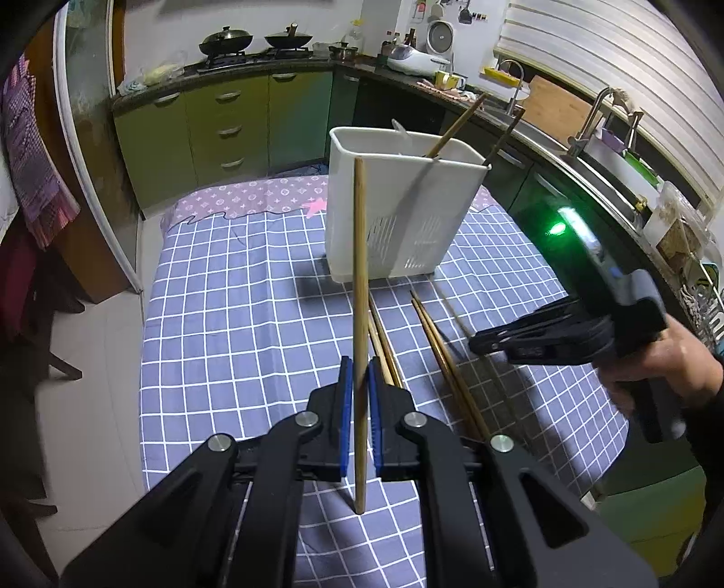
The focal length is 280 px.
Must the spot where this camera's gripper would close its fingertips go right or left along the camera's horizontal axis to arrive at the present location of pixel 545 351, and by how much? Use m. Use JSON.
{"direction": "right", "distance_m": 0.115}

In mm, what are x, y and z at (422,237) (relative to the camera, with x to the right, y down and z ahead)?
(66, -62, 279)

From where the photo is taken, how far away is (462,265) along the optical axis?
14.21 inches

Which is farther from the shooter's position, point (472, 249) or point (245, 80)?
point (245, 80)

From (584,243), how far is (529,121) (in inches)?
52.45

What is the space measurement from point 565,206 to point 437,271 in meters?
0.205

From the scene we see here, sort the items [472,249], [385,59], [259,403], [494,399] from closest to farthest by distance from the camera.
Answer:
[259,403] < [494,399] < [472,249] < [385,59]

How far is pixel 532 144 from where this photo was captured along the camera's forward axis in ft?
2.181

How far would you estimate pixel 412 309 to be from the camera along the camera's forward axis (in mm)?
307

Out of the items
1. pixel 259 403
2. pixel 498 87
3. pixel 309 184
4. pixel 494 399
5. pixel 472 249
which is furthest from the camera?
pixel 498 87

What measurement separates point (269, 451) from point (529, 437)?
0.285 metres

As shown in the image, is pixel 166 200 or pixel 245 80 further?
pixel 166 200

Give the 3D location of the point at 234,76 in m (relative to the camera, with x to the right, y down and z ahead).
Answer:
(-0.650, -1.152, 0.997)

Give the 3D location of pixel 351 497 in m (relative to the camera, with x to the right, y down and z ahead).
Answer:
(-0.006, 0.163, 0.184)

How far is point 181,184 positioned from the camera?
4.366ft

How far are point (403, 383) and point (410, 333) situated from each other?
5.7cm

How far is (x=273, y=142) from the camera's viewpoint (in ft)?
4.849

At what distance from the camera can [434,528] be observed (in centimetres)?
4.2

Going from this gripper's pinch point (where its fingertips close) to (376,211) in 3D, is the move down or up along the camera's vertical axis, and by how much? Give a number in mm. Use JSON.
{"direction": "up", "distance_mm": 111}

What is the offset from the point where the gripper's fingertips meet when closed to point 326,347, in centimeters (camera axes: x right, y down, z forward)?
(-3.2, 1.3, 13.5)

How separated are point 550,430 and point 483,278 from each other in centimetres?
22.1

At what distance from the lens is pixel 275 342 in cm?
26.0

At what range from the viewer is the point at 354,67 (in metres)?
1.122

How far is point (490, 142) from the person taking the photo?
0.767 meters

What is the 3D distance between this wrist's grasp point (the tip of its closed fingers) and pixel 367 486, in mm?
137

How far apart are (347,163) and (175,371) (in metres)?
0.244
